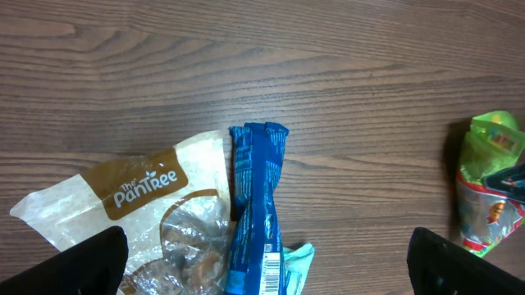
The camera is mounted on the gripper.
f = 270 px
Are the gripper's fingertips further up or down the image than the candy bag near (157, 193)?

down

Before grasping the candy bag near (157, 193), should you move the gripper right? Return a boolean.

false

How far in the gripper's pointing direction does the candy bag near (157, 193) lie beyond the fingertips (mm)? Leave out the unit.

115

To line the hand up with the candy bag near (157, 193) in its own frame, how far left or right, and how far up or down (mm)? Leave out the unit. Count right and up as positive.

[-89, -62]

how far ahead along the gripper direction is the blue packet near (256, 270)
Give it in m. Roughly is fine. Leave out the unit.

0.08

